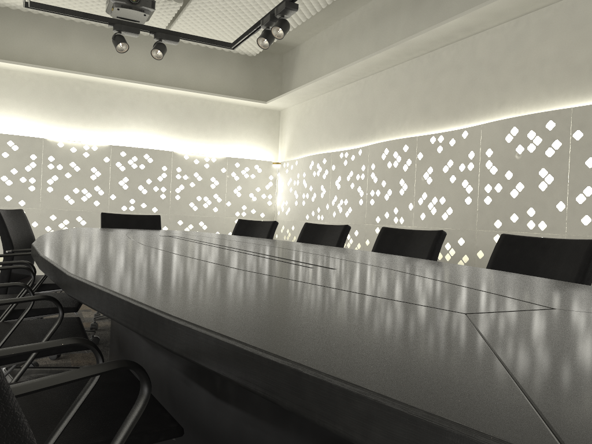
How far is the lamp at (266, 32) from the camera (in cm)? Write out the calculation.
Edges: (271, 10), (265, 49)
Physical size: about 26.1 cm
Apparent size = sqrt((271 - 265)^2 + (49 - 10)^2) = 39 px
Focal length: about 510 px
Depth = focal length * physical size / apparent size = 510 * 26.1 / 39 = 341.3 cm
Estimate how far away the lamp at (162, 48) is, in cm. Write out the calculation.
Edges: (163, 32), (158, 60)
Physical size: about 20.3 cm
Apparent size = sqrt((163 - 158)^2 + (60 - 32)^2) = 28 px
Depth = focal length * physical size / apparent size = 510 * 20.3 / 28 = 369.8 cm
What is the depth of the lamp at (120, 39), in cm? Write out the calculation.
Edges: (121, 24), (121, 53)
Physical size: about 20.3 cm
Apparent size = 53 - 24 = 29 px
Depth = focal length * physical size / apparent size = 510 * 20.3 / 29 = 357.0 cm
